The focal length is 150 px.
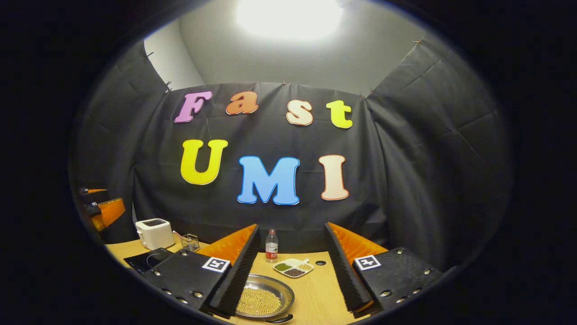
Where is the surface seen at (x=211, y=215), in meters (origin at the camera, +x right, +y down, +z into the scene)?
(-0.467, 0.336, 0.725)

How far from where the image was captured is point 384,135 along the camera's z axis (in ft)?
2.627

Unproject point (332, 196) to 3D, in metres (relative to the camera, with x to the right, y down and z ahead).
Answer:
(0.250, 0.201, 0.792)

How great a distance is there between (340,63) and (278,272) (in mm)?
2891

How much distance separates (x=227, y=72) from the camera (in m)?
2.010

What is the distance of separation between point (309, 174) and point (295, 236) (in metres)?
0.416

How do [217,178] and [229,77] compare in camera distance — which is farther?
[229,77]

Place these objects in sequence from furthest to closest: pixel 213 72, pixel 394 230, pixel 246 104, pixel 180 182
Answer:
pixel 213 72 > pixel 246 104 > pixel 180 182 > pixel 394 230

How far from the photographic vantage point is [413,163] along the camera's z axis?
1.854 feet

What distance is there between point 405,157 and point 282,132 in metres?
0.773

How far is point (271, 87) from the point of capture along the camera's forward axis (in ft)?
3.230

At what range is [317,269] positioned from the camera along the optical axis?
0.505 metres

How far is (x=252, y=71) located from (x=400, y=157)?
2.747 m

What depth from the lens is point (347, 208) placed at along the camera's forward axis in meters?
0.767

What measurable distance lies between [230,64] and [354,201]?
2923 millimetres

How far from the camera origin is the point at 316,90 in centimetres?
104.6

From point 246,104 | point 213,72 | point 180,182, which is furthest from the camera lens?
point 213,72

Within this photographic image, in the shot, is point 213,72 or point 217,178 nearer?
point 217,178

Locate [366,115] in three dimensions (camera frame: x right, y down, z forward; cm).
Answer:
(59.7, -44.5, 95.3)

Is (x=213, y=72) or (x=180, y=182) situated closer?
(x=180, y=182)

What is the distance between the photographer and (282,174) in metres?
0.823

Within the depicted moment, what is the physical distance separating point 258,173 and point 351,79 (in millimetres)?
2549

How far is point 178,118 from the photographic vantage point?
0.836m
